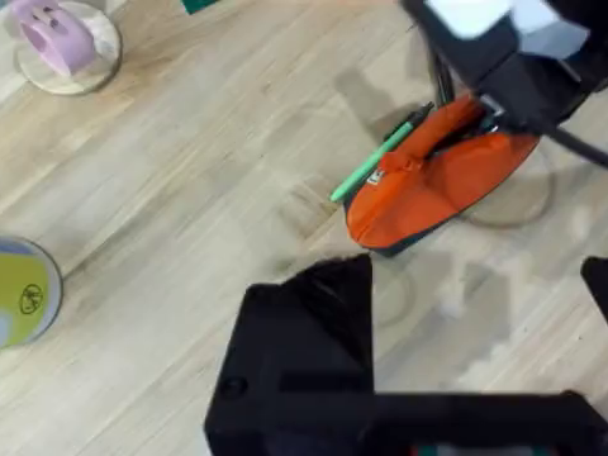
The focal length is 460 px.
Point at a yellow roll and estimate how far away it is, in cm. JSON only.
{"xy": [9, 304], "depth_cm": 38.2}
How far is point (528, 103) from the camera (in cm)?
20.9
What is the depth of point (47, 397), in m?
0.440
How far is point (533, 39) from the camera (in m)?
0.229
